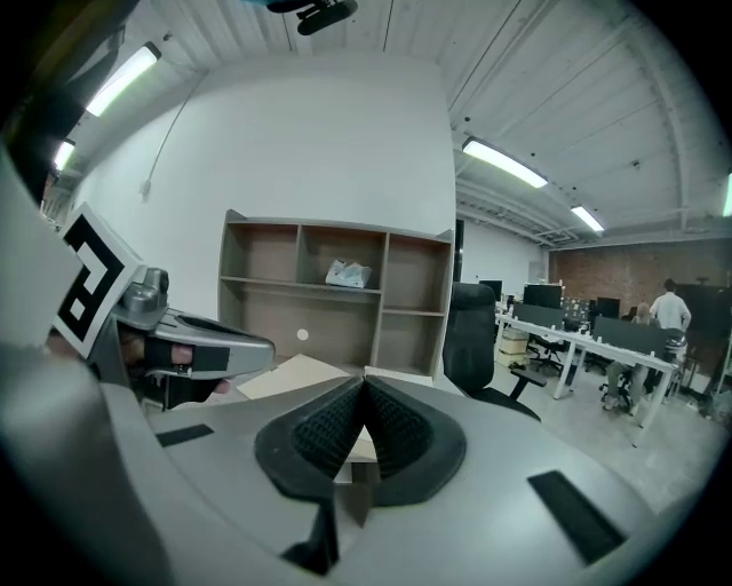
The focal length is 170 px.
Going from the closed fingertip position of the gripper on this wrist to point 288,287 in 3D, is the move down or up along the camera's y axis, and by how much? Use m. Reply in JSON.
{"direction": "up", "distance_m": 0.069}

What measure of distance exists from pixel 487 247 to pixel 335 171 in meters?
3.963

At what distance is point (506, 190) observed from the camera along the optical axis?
211.8 cm

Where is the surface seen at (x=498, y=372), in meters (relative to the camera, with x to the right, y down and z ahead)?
(1.910, 1.156, 1.970)

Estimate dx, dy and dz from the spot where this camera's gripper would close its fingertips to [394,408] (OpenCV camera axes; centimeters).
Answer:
(2.1, 0.2, -3.5)

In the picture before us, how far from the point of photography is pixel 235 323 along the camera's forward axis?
2.127 feet

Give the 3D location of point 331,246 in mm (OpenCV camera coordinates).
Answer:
(-138, -186, 695)

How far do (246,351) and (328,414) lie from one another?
95 millimetres

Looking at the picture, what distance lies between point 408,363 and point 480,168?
9.047ft

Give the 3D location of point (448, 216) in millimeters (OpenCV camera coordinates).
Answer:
(396, -350, 725)

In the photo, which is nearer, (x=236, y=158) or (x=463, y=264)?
(x=236, y=158)

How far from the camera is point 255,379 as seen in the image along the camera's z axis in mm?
463

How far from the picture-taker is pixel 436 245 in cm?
65.9

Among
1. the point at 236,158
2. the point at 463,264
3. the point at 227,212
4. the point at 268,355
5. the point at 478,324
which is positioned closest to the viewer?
the point at 268,355

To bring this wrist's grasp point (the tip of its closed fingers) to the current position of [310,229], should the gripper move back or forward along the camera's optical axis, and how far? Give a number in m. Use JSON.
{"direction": "forward", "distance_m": 0.502}

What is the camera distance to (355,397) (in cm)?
9.2

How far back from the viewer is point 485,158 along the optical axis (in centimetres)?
125.1

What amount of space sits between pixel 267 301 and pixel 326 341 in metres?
0.311

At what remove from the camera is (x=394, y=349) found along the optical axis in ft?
2.453

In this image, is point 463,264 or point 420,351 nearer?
point 420,351

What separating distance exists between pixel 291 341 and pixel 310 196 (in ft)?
2.094

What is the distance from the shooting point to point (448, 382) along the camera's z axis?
60.7 cm

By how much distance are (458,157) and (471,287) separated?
1.826 m

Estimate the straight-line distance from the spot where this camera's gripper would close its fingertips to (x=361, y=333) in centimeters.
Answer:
63.6

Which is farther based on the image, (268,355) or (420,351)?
(420,351)

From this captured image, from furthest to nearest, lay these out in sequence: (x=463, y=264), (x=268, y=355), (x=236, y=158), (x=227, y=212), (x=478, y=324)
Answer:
1. (x=463, y=264)
2. (x=478, y=324)
3. (x=236, y=158)
4. (x=227, y=212)
5. (x=268, y=355)

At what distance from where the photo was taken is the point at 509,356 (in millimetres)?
2084
